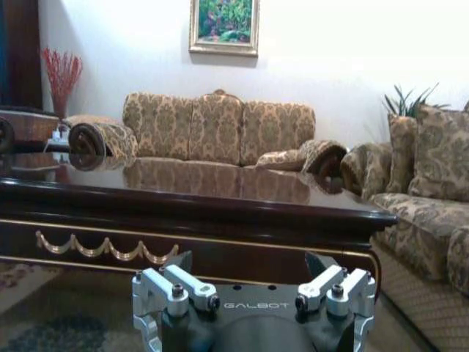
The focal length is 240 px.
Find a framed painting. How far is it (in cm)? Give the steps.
Location: (224, 25)
Opposite edges: (190, 26), (258, 28)
Apparent span = √((258 - 190)² + (28 - 26)²) = 68 px
Physical span ≈ 76.3 cm
Depth = focal length · physical span / apparent span = 240 · 76.3 / 68 = 269.3 cm
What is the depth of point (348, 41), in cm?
263.5
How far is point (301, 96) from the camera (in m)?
2.704
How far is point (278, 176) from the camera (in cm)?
125.8
